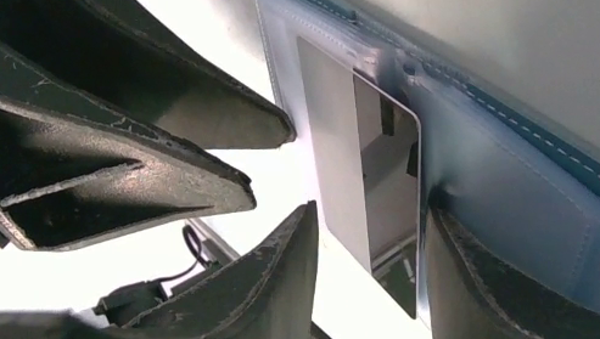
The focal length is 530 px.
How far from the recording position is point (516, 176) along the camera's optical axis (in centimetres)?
10.2

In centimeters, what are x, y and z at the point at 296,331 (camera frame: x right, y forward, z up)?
(0.0, 10.6, -3.2)

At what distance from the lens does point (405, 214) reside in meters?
0.153

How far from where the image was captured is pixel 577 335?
0.060 metres

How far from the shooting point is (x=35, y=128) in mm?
174

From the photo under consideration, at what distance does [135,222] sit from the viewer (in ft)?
0.610

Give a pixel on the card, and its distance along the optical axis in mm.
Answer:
(374, 179), 157 mm

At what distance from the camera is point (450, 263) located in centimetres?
9.9

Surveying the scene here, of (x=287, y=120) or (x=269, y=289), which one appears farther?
(x=287, y=120)

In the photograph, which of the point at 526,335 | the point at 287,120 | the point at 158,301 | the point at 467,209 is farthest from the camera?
the point at 158,301

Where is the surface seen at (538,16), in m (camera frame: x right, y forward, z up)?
(0.043, 0.088, 0.028)

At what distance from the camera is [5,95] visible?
0.156m

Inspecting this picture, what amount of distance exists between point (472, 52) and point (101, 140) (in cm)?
11.4

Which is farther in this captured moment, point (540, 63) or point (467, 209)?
point (467, 209)

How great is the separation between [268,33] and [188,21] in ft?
0.522

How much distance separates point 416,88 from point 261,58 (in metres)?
0.122

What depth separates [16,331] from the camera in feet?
0.116

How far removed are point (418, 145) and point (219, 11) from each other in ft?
0.517
